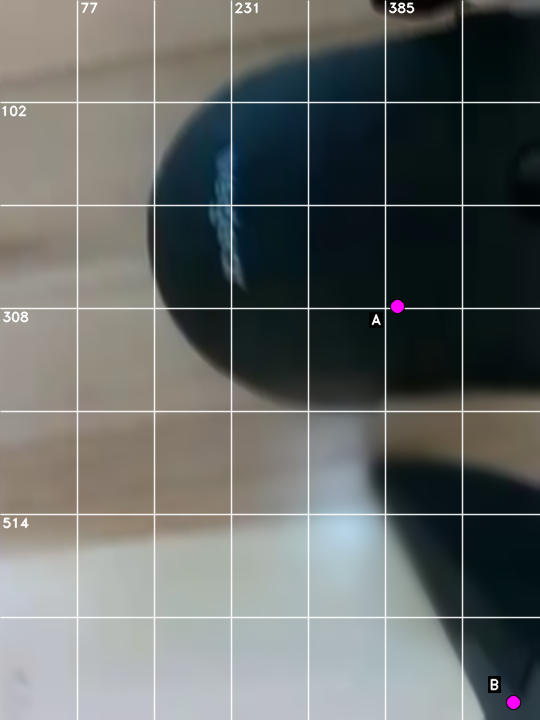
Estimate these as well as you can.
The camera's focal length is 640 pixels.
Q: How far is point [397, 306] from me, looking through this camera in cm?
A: 9.1 cm.
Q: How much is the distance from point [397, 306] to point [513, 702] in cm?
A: 4.8 cm.
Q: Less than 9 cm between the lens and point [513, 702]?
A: Yes.
